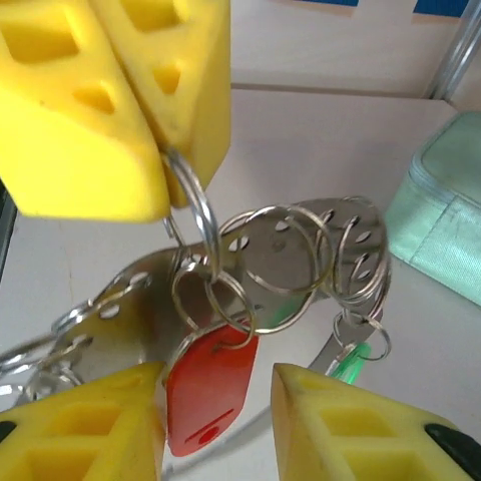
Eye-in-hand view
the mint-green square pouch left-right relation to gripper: Right.
